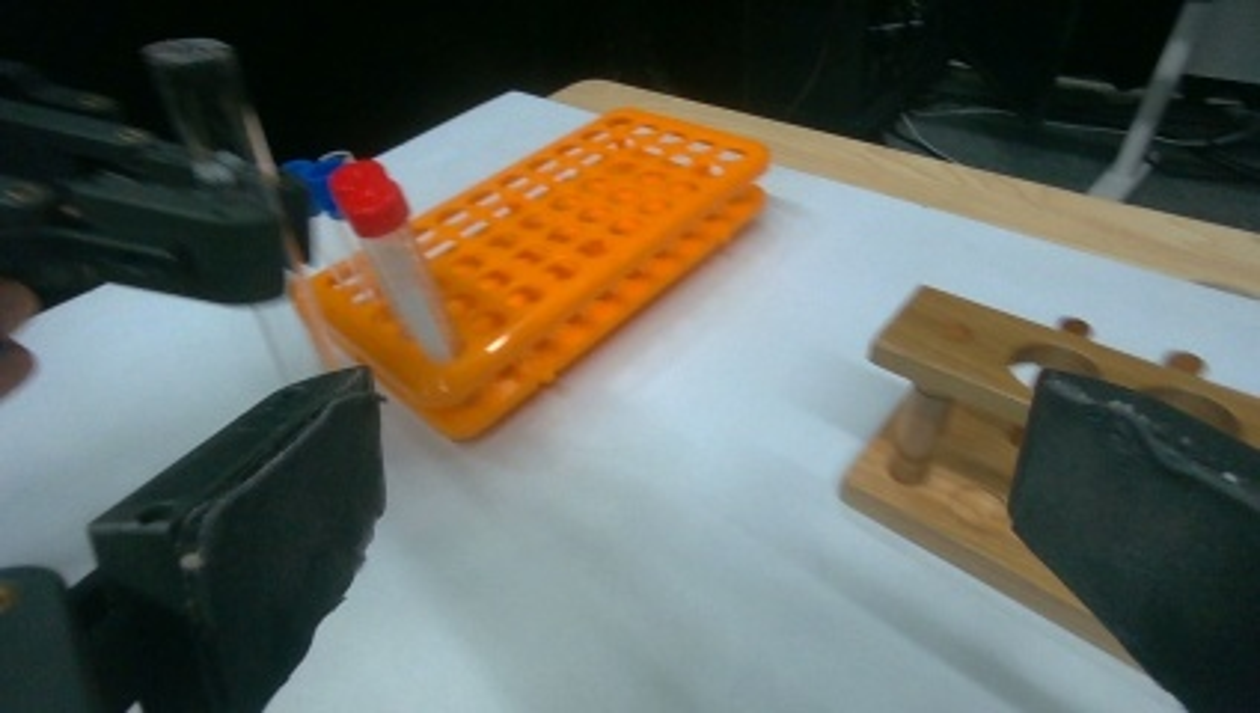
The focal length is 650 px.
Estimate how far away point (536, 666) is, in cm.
21.9
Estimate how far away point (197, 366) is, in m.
0.360
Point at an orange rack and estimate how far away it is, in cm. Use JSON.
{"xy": [589, 227], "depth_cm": 32.7}
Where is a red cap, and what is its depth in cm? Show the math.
Location: (369, 197)
Edge pixels: (346, 212), (393, 181)
Apparent span = √((393 − 346)² + (212 − 181)²) = 56 px
True span ≈ 1.9 cm
Distance = focal length × true span / apparent span = 650 × 1.9 / 56 = 22.1 cm
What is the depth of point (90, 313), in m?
0.410
